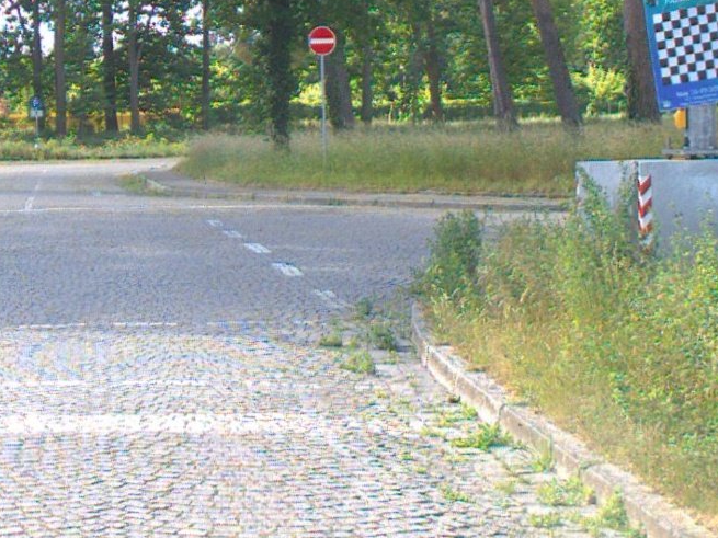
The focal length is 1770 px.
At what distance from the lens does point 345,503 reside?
7.33 metres

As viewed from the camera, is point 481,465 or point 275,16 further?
point 275,16

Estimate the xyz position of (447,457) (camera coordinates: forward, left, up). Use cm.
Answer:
(865, -41, -85)

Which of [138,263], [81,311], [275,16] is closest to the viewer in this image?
[81,311]

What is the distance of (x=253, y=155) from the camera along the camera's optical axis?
143ft

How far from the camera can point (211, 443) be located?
857cm

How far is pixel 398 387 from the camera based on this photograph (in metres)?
10.8

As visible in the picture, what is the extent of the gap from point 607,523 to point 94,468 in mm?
2228

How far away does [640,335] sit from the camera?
920 centimetres

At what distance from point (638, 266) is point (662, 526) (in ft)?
11.6

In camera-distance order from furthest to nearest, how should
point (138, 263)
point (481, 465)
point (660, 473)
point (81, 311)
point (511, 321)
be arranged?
1. point (138, 263)
2. point (81, 311)
3. point (511, 321)
4. point (481, 465)
5. point (660, 473)

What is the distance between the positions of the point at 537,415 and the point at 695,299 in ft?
3.23

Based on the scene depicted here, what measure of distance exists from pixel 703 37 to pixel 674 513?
37339mm

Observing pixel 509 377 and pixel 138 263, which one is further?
pixel 138 263

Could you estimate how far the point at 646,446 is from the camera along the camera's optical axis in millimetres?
7822

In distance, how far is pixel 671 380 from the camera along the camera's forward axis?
8524 millimetres

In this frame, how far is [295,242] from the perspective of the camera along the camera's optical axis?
72.4 feet

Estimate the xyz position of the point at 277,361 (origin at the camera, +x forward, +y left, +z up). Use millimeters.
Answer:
(11614, 528, -569)

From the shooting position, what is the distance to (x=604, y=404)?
8635 mm

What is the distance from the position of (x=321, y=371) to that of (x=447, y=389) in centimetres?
87

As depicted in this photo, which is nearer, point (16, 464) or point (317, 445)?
point (16, 464)

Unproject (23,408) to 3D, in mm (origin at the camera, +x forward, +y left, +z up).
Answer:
(9498, 1804, -722)

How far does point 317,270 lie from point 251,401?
8.20 m
